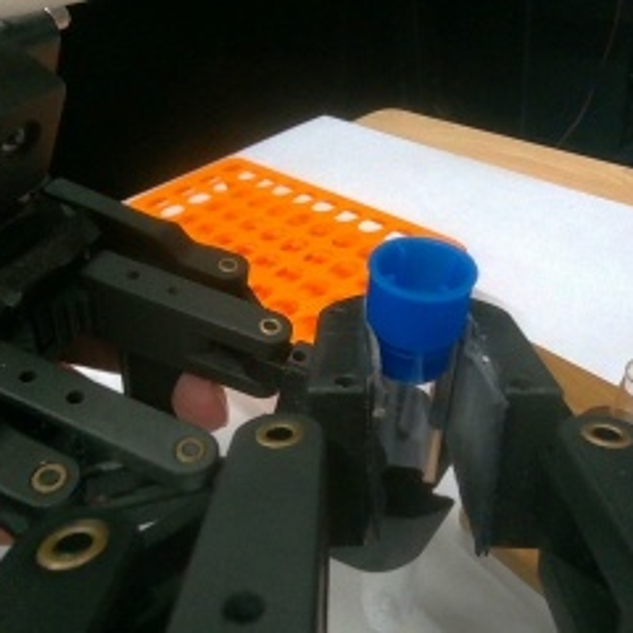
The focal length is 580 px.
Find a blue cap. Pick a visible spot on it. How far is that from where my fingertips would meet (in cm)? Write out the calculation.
Where the fingertips would meet: pixel (397, 349), depth ≈ 11.2 cm
Blue cap: pixel (420, 270), depth ≈ 7.7 cm
Ahead = object depth − fingertip depth = 7.7 − 11.2 = -3.5 cm
Right of the fingertips ≈ 0.0 cm
Down from the fingertips ≈ -1.3 cm
Total distance = √(ahead² + right² + down²) = √((-3.5)² + 0.0² + (-1.3)²) = 3.7 cm
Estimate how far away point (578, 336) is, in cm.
32.4
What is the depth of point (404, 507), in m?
0.10
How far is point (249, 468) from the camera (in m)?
0.06
